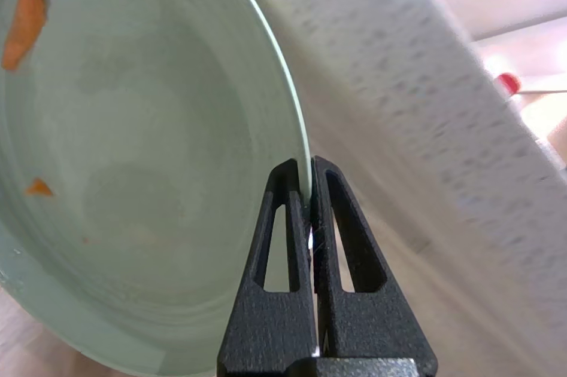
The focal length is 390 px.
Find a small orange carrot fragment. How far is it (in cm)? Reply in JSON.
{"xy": [29, 21], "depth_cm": 17.2}
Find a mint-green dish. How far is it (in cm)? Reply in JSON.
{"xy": [143, 113], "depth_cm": 17.4}
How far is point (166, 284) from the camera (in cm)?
19.9
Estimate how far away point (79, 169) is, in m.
0.197
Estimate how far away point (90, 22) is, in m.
0.164
